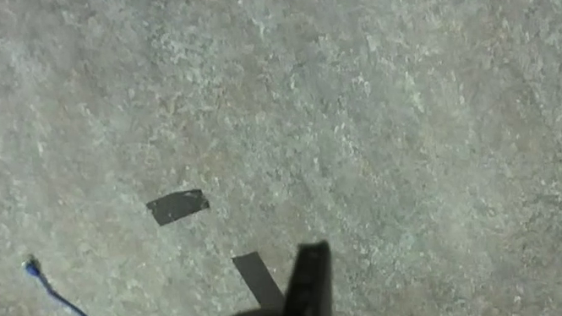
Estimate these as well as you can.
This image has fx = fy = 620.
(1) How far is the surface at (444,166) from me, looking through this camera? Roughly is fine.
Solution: 1019 mm
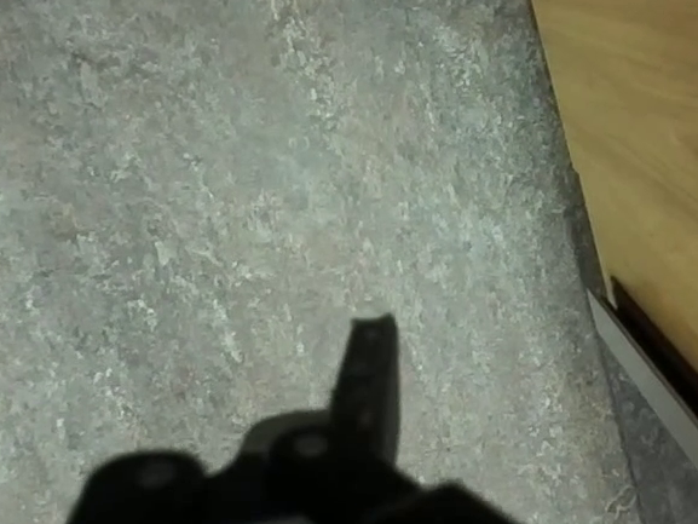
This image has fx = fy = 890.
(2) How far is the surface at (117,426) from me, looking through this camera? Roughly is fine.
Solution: 975 mm
